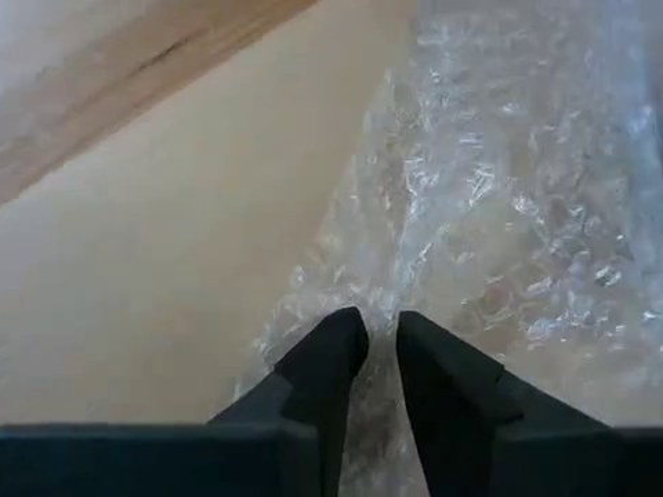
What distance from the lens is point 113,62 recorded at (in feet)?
0.356

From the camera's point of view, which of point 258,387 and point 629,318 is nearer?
point 258,387

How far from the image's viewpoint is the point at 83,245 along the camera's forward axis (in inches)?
3.80

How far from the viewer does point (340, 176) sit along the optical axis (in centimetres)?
11.3

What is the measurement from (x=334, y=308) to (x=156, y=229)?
44mm

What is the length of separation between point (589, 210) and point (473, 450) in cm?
8.8

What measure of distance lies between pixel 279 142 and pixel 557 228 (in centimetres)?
7.7

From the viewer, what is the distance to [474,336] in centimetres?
10.9

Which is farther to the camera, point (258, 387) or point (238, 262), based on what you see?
point (238, 262)

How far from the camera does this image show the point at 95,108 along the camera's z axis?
0.345 feet

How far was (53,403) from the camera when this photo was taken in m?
0.089

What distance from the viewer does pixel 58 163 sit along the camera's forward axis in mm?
101

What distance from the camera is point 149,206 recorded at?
101 millimetres

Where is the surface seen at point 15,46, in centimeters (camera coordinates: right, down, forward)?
(-7.4, -4.7, 10.4)

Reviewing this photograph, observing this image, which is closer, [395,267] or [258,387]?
[258,387]

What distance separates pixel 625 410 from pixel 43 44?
169 millimetres

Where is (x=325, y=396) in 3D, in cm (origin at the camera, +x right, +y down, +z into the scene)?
(-0.1, 2.2, 6.6)
